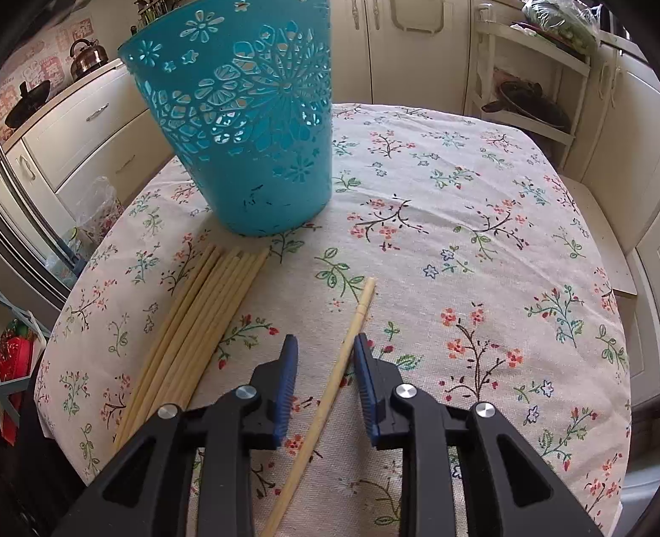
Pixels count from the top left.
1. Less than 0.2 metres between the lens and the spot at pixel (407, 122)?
No
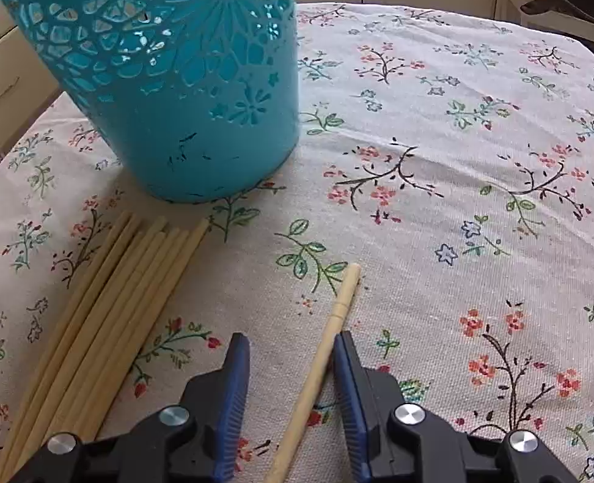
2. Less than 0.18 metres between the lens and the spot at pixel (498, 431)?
Yes
